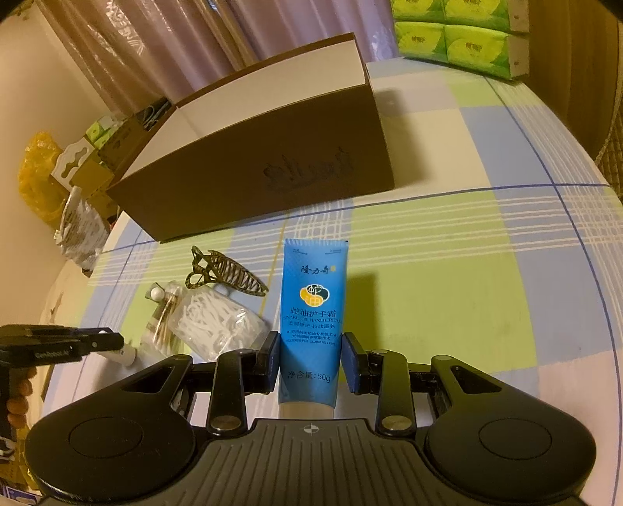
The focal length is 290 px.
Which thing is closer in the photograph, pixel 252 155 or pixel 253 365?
pixel 253 365

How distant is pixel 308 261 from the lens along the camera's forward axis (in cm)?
14.2

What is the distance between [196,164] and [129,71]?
1769mm

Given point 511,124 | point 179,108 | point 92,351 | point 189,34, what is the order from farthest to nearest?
point 189,34 → point 179,108 → point 511,124 → point 92,351

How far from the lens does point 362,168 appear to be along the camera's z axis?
0.264m

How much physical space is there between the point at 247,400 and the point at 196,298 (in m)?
0.110

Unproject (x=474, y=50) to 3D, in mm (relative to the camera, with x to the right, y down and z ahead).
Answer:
(273, -367, 323)

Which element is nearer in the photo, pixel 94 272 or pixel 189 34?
pixel 94 272

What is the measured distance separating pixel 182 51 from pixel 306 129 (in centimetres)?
151.5

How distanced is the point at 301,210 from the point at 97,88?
200.2cm

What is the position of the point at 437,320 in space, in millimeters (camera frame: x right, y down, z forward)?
(92, 37, 197)

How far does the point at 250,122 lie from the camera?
0.226 meters

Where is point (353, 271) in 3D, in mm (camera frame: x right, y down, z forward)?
(36, 1, 249)

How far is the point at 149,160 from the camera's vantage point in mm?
383

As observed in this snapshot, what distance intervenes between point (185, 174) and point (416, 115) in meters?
0.310

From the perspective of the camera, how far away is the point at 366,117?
0.711 ft

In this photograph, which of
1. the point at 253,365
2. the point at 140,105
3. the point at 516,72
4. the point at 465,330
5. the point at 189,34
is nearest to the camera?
the point at 253,365

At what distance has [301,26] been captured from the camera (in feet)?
3.435

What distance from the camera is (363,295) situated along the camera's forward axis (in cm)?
23.3

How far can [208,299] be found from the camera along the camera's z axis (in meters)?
0.259

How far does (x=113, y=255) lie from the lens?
44.1 cm

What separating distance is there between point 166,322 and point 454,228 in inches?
11.30

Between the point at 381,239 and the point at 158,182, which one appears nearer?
the point at 381,239
